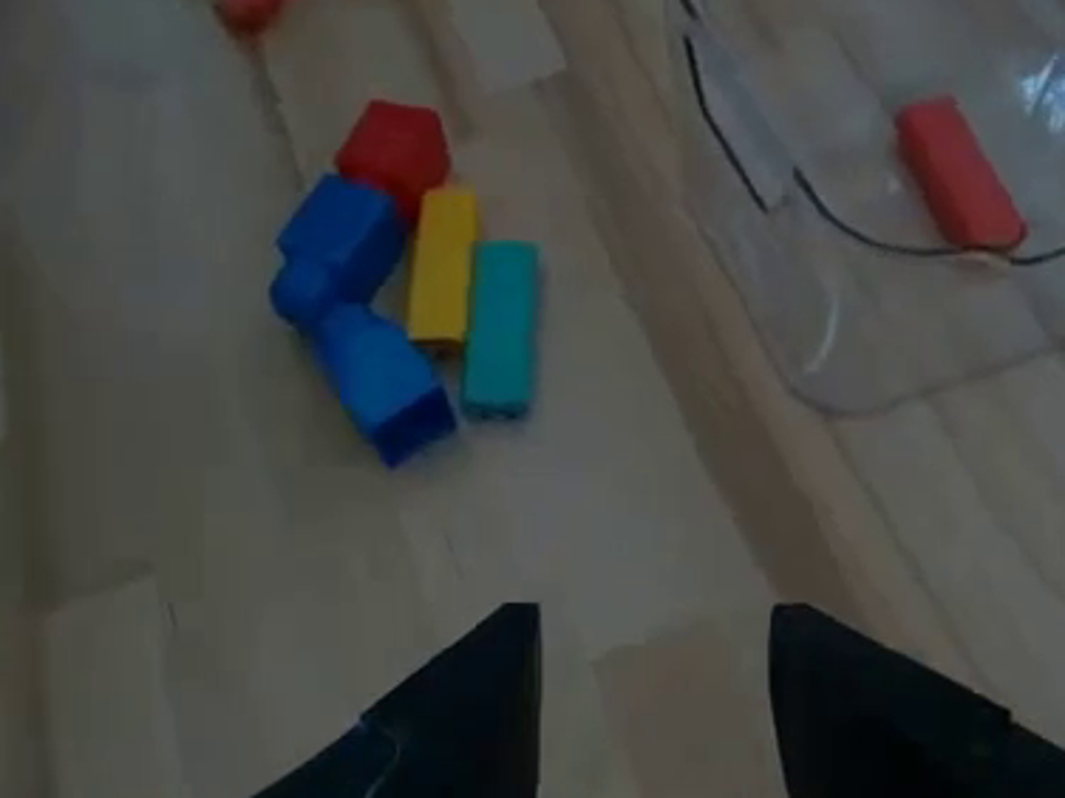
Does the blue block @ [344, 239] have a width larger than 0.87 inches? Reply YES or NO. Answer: YES
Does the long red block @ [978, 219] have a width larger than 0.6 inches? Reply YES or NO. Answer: YES
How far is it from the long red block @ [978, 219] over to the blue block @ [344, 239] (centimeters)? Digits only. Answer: 25
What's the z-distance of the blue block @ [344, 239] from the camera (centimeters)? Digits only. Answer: 35
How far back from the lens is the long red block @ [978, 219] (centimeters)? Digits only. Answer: 36
